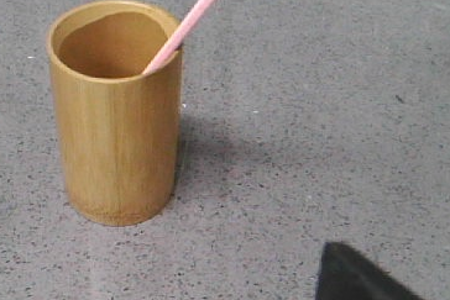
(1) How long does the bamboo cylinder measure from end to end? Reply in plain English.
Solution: About 0.148 meters, I think.
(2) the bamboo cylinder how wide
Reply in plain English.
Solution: 0.074 meters wide.
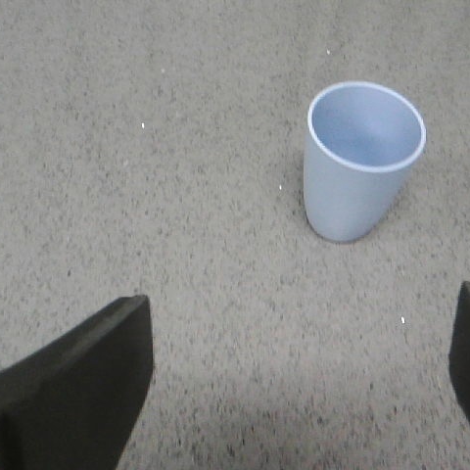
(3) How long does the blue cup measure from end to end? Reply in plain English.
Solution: About 0.116 meters, I think.
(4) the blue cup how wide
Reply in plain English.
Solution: 0.068 meters wide.
